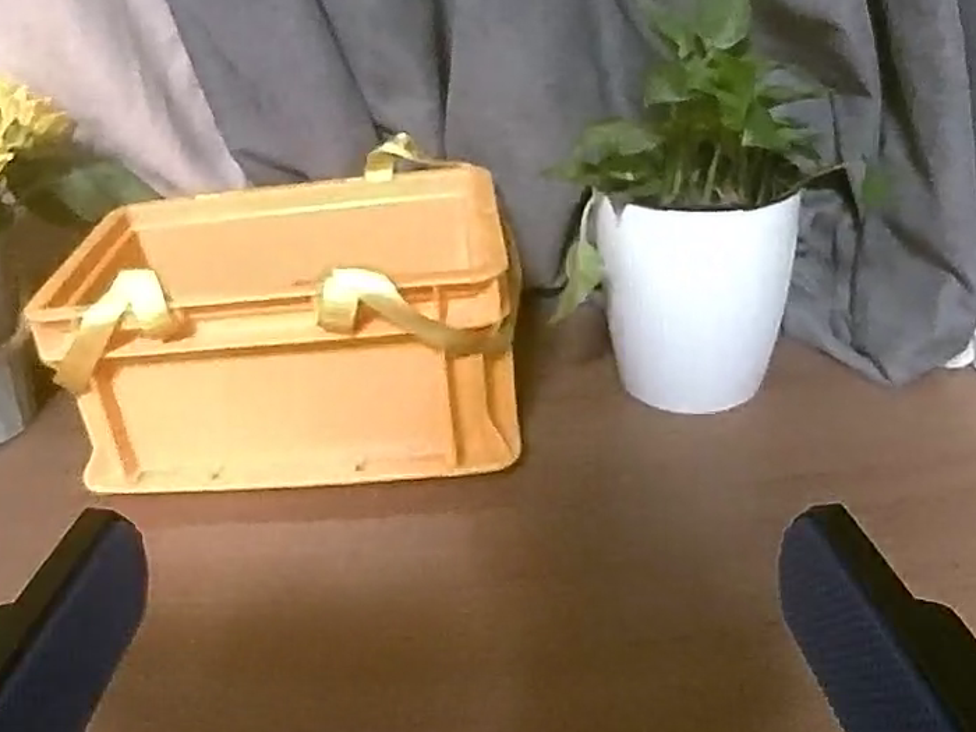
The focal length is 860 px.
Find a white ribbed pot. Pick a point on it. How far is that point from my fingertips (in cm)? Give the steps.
Where the fingertips would meet: at (468, 508), depth ≈ 12.9 cm
White ribbed pot: at (692, 283), depth ≈ 51.1 cm
Forward = object depth - fingertip depth = 51.1 - 12.9 = 38.2 cm
Right of the fingertips ≈ 13.9 cm
Down from the fingertips ≈ -2.9 cm
Distance = √(forward² + right² + down²) = √(38.2² + 13.9² + (-2.9)²) = 40.8 cm
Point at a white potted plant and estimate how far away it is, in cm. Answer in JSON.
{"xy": [699, 183], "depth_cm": 51.9}
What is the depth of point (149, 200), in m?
0.65
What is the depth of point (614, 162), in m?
0.49
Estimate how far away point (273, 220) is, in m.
0.63
